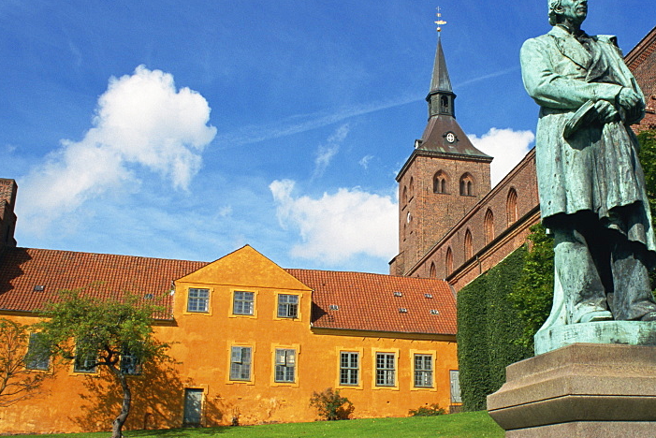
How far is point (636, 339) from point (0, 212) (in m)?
37.2

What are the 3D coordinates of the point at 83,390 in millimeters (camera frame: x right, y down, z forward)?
(-10687, 7546, 33766)

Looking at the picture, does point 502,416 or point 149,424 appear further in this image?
point 149,424

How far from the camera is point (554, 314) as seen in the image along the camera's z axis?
5.43m

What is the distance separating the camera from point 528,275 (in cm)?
2373

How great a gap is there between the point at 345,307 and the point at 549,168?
34.3 metres

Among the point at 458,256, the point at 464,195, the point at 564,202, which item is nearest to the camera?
the point at 564,202

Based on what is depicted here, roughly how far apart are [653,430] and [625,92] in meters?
2.34

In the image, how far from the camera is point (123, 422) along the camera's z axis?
31.5 metres

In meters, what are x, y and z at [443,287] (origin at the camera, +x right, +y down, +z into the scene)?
(6.91, 4.13, 45.12)

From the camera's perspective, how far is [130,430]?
109 feet

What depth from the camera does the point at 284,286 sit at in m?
37.3

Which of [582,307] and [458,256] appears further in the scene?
[458,256]

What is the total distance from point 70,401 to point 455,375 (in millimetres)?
18191

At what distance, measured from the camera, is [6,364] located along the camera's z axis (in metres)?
27.5

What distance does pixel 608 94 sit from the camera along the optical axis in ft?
17.4

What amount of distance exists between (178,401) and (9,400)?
7.02 metres

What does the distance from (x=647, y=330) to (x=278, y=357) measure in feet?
105

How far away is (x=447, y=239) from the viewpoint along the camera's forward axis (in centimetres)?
5161

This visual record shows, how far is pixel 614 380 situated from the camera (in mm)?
4340

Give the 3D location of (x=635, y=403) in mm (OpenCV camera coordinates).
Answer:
(1815, 1090, 4348)

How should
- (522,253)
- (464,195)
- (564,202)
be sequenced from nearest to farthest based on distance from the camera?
(564,202) → (522,253) → (464,195)
